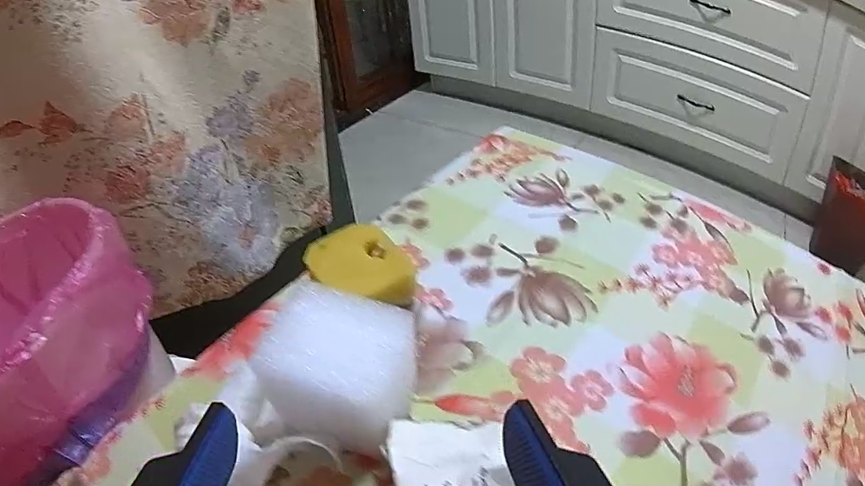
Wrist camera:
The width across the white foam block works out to 71 millimeters.
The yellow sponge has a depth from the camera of 295 millimeters.
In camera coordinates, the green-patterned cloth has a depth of 224 millimeters.
